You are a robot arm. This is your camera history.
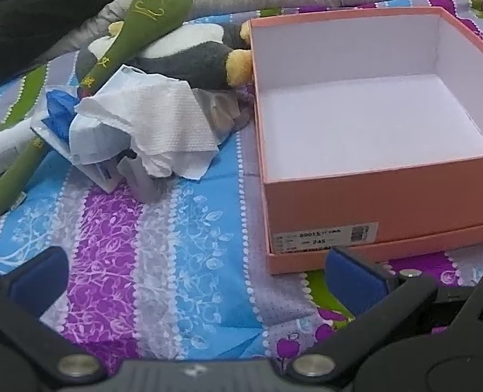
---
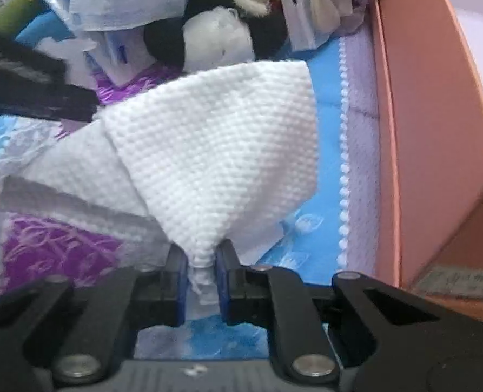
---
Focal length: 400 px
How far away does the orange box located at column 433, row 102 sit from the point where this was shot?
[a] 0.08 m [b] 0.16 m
b
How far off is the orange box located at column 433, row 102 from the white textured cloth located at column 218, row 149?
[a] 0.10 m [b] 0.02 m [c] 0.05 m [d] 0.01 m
a
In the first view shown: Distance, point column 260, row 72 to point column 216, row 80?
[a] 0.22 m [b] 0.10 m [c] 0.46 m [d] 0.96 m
b
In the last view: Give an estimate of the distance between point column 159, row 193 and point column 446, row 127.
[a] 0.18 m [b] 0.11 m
b
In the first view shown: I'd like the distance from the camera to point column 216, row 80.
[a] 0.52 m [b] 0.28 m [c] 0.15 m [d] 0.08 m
a
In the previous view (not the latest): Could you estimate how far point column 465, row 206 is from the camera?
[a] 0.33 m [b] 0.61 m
a
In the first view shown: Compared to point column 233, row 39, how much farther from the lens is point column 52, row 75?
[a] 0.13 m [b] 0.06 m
a
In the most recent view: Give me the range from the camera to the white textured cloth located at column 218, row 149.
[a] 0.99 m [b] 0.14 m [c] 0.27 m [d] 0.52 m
b
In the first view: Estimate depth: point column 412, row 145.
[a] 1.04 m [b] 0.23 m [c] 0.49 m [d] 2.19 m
c
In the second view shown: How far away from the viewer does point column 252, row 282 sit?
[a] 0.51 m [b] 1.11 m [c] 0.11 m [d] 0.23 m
c
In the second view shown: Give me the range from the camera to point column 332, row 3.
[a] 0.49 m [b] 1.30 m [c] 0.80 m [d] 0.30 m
d
